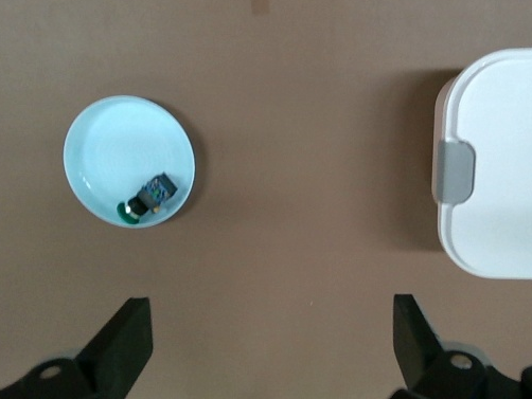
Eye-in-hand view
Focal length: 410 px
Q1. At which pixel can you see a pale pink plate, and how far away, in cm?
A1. Not in frame

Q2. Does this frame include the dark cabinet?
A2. No

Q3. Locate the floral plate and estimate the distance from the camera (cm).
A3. Not in frame

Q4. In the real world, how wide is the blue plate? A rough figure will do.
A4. Approximately 19 cm

